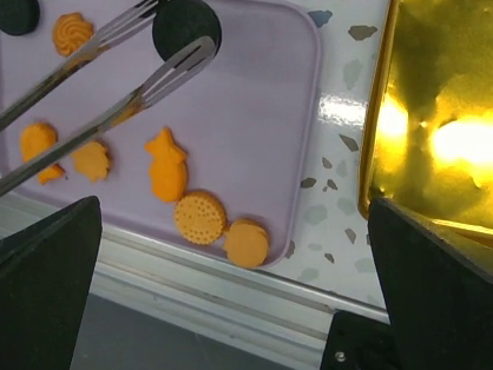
<question>If the gripper moved sideways into the orange swirl at [72, 32], which side of the gripper, right or left, would lead into the contact, as the camera sees it?</question>
<answer>Left</answer>
<question>Which way does the orange swirl at [72, 32] travel if it's shoved outward, away from the photo's middle, right or left?</question>
<answer>Left</answer>
